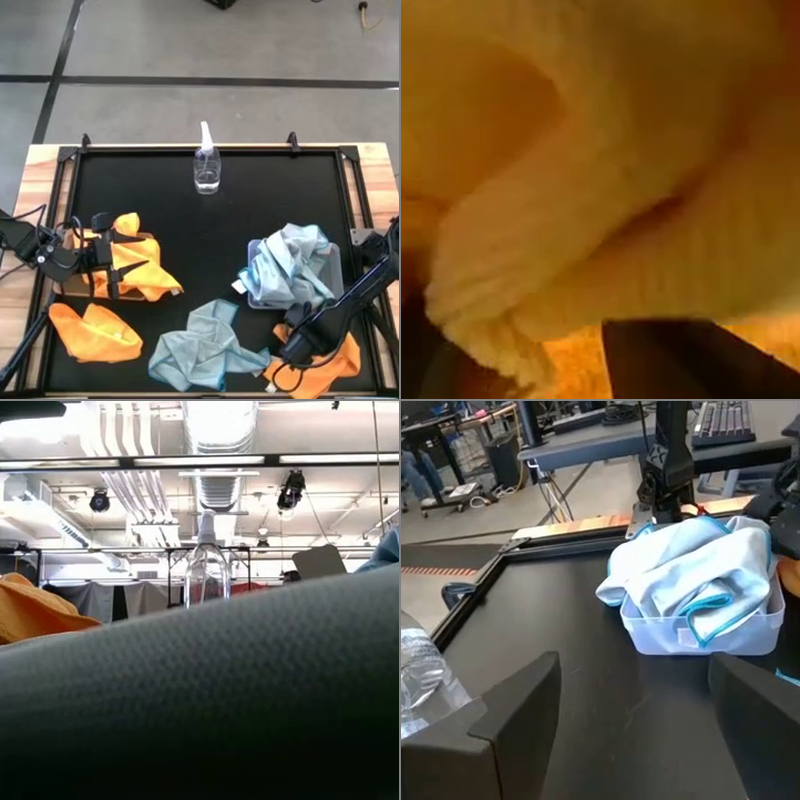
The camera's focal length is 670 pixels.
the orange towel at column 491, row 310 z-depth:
84 millimeters.
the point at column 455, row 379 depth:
88 millimeters.
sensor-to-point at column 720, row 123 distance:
90 millimeters.
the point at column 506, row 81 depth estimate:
84 millimeters.
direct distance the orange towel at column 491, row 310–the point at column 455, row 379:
12 millimeters.
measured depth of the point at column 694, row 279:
87 millimeters.
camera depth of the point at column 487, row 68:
83 millimeters.
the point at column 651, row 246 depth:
87 millimeters.
